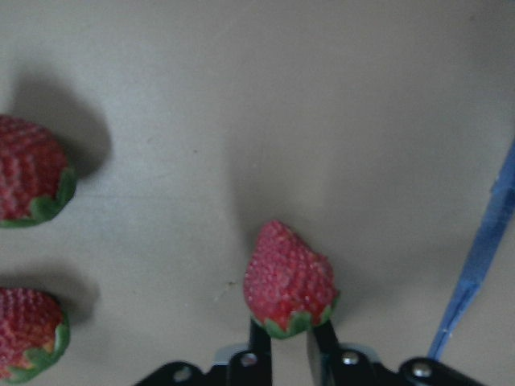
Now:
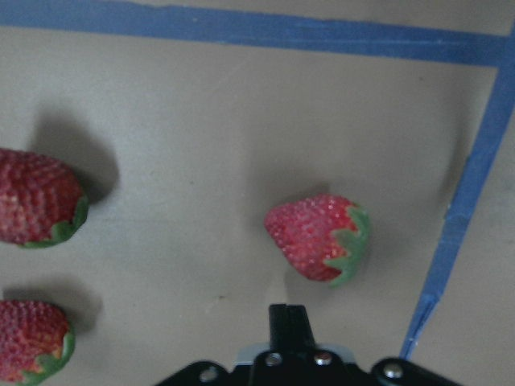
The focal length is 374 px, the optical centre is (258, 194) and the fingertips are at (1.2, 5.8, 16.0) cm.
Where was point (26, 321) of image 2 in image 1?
[13, 311]
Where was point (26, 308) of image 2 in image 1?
[14, 296]
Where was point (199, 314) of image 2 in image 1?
[208, 302]
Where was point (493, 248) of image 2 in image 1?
out of view
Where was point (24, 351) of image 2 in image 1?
[11, 345]
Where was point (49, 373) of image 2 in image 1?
[41, 368]
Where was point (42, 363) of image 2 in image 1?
[31, 357]
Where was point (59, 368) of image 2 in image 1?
[52, 363]
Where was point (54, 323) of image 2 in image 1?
[45, 313]
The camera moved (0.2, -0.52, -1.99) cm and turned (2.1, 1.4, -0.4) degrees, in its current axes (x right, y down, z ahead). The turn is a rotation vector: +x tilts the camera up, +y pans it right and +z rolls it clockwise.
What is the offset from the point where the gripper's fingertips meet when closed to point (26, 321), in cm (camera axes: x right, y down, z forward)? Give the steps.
In image 1: (13, 311)
Lens distortion: small
With the camera's turn undone = (13, 311) rotated by (-2.1, -1.4, 0.4) degrees = (-4, 327)
Disparity in x = -4 - 26 = -30 px
Pixels from centre = -4 - 258 = -262 px
Depth = (focal length * move right - pixels from centre * move ahead) / disparity = (374 * 0.2 - (-262) * (-1.99)) / (-30) = (74.8 - 521.38) / (-30) = -446.58 / (-30) = 14.9 cm
Right of the camera = (x - centre x) * depth / focal length = (26 - 258) * 14.9 / 374 = -9.2 cm
Down from the camera = (y - centre y) * depth / focal length = (321 - 194) * 14.9 / 374 = 5.1 cm
Offset = (right, down, depth) - fingertips = (-9.2, 5.1, 14.9) - (1.2, 5.8, 16.0) = (-10.4, -0.7, -1.1) cm
Would the fingertips close on that exact spot? no
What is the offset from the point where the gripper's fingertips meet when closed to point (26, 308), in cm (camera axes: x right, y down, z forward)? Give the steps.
In image 1: (14, 296)
Lens distortion: small
With the camera's turn undone = (14, 296) rotated by (-2.1, -1.4, 0.4) degrees = (-3, 311)
Disparity in x = -3 - 26 = -29 px
Pixels from centre = -3 - 258 = -261 px
Depth = (focal length * move right - pixels from centre * move ahead) / disparity = (374 * 0.2 - (-261) * (-1.99)) / (-29) = (74.8 - 519.39) / (-29) = -444.59 / (-29) = 15.3 cm
Right of the camera = (x - centre x) * depth / focal length = (26 - 258) * 15.3 / 374 = -9.5 cm
Down from the camera = (y - centre y) * depth / focal length = (308 - 194) * 15.3 / 374 = 4.7 cm
Offset = (right, down, depth) - fingertips = (-9.5, 4.7, 15.3) - (1.2, 5.8, 16.0) = (-10.7, -1.1, -0.7) cm
Would the fingertips close on that exact spot? no
